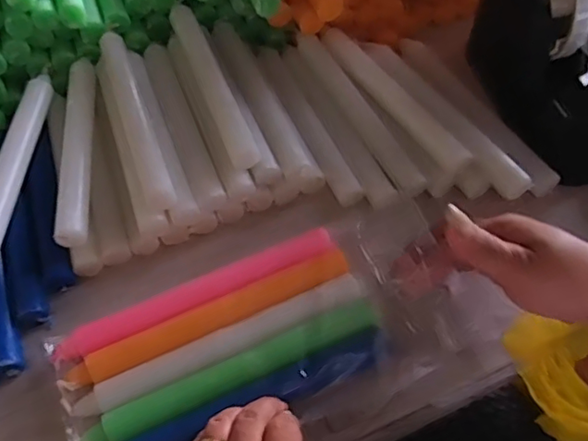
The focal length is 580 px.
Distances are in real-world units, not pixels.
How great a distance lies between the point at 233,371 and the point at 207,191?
0.142 metres

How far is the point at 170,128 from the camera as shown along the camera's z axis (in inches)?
19.00

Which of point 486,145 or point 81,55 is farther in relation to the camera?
point 81,55

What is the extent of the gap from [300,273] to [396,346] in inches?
3.42

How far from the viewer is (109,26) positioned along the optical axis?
1.776 ft

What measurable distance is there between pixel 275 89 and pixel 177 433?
1.029 feet

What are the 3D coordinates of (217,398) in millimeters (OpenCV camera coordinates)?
(-50, 117, 369)

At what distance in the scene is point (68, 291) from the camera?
1.437 ft

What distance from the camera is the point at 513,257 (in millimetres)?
328

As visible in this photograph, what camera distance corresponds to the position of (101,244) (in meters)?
0.443

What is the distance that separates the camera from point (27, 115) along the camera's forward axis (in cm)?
49.5

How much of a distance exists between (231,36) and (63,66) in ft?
0.518

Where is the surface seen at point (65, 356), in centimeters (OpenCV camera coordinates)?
(-15.4, 9.2, 38.3)

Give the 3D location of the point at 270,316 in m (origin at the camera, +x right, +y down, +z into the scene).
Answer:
(-0.017, 0.067, 0.399)

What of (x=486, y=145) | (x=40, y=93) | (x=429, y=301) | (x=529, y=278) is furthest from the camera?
(x=40, y=93)

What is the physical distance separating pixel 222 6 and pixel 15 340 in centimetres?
35.8

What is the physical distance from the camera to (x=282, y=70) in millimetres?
544

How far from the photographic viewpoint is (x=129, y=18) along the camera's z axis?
0.548m

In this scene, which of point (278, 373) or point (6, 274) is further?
point (6, 274)

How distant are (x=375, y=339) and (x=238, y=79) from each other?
0.265 m

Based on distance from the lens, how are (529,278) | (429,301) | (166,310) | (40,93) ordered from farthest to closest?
(40,93)
(166,310)
(429,301)
(529,278)

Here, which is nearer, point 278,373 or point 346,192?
point 278,373

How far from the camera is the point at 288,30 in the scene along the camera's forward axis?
565 mm
